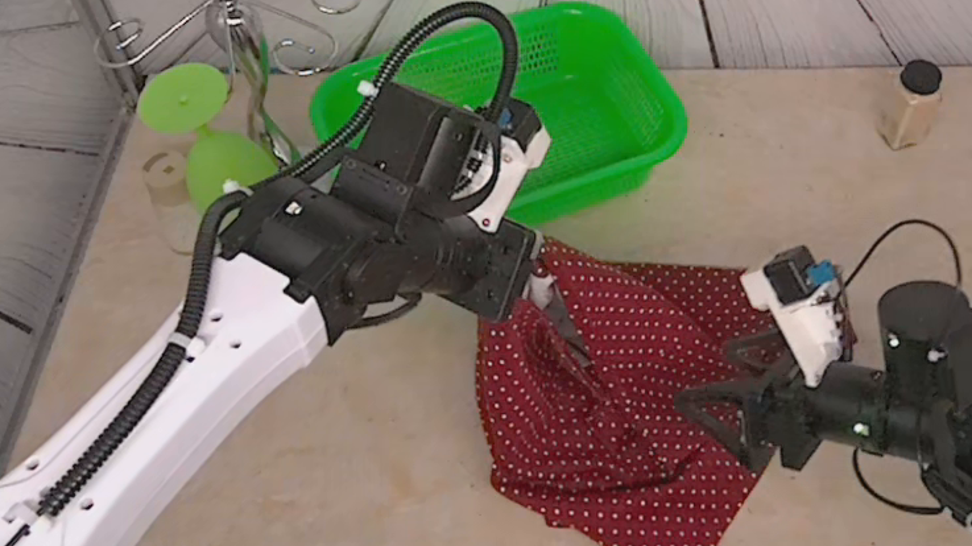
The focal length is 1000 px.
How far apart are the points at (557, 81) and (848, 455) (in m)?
0.54
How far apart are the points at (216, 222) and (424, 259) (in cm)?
13.6
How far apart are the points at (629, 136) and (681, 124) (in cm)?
9.8
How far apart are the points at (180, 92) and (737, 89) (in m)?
0.67
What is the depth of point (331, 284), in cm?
51.1
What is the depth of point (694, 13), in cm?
120.8
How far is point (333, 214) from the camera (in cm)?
55.4
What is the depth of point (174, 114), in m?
0.82
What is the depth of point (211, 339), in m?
0.48
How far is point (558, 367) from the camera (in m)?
0.82
